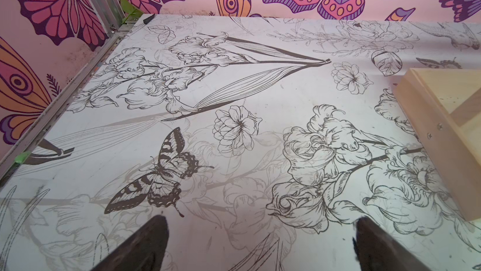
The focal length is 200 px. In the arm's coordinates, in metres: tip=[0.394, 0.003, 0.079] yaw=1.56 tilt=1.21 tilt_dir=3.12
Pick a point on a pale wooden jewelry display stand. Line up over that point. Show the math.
Pale wooden jewelry display stand: pixel (478, 114)
Spot straight below the gripper: (260, 255)
Gap right in the image ≈ 0.195 m
Gap up in the image ≈ 0.093 m
Image right, in the arm's axes = (cos(yaw), sin(yaw)) = (cos(1.56), sin(1.56)) = (0.011, 1.000)
Image up, in the arm's axes = (-sin(yaw), cos(yaw)) = (-1.000, 0.011)
Move = gap right · image right + gap up · image up = 0.195 · (0.011, 1.000) + 0.093 · (-1.000, 0.011) = (-0.091, 0.196) m
Target = tip + move = (0.394, 0.003) + (-0.091, 0.196) = (0.303, 0.199) m
Length of the move = √((-0.091)² + 0.196²) = 0.216 m
Already lined up (within 0.02 m)? 0.216 ≥ 0.02, so no
